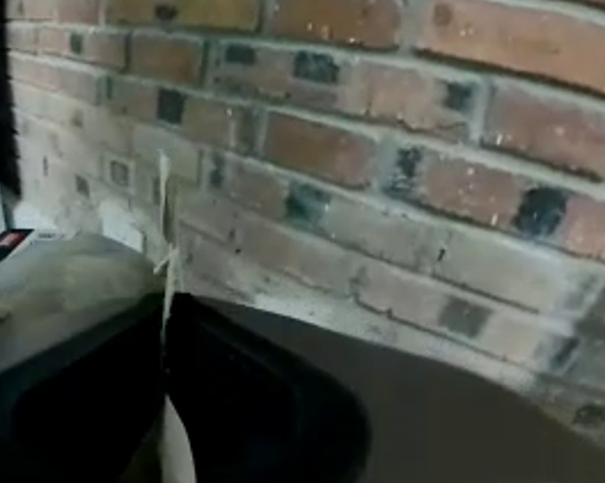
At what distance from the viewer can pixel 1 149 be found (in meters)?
0.582

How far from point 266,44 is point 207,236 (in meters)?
0.239

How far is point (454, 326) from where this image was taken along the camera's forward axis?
0.354 m

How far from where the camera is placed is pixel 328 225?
1.150 feet

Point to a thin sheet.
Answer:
(170,216)

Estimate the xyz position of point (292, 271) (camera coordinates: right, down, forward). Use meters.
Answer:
(-0.011, 0.032, 0.394)

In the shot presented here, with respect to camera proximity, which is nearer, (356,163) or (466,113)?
(466,113)

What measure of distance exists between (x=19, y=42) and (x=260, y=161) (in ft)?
1.710

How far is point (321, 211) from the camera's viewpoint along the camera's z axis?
0.346 m

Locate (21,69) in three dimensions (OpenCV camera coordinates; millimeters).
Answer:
(-500, -290, 431)

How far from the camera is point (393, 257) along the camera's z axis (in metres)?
0.343

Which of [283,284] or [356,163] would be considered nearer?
[356,163]

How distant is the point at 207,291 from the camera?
18.30 inches

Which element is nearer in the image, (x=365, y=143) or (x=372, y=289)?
(x=365, y=143)

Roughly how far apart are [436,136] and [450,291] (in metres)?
0.142

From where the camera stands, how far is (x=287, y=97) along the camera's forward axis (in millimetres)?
301

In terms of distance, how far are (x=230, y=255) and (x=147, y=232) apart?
0.140m

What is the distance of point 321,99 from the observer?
0.292 m
